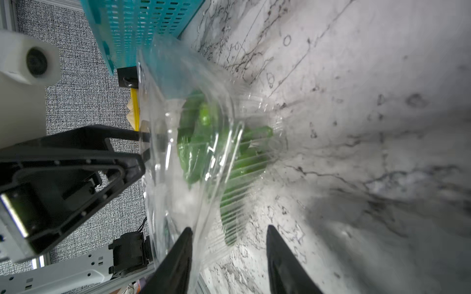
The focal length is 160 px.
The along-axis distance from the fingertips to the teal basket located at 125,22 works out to 16cm.
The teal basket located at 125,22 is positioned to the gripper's left.
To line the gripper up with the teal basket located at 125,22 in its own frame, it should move 12cm to the left and 12cm up.
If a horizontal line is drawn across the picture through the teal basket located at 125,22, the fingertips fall below it.
